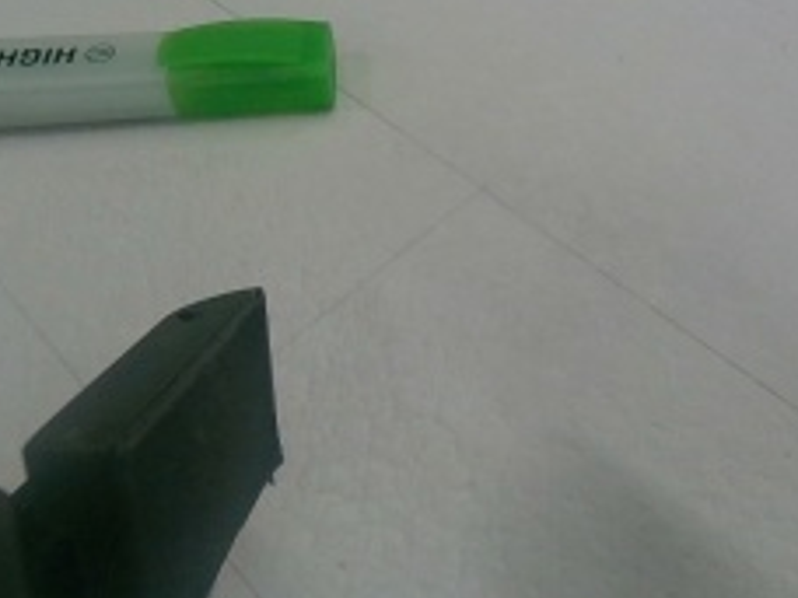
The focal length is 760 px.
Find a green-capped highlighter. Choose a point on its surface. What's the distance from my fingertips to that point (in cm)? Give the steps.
Where the fingertips would meet: pixel (555, 334), depth ≈ 11.2 cm
Green-capped highlighter: pixel (243, 68), depth ≈ 18.6 cm
Forward = object depth - fingertip depth = 18.6 - 11.2 = 7.4 cm
Right of the fingertips ≈ -7.1 cm
Down from the fingertips ≈ -6.1 cm
Straight-line distance = sqrt(forward^2 + right^2 + down^2) = sqrt(7.4^2 + (-7.1)^2 + (-6.1)^2) = 11.9 cm
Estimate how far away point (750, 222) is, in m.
0.178
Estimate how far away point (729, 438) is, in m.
0.147
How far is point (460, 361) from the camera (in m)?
0.156
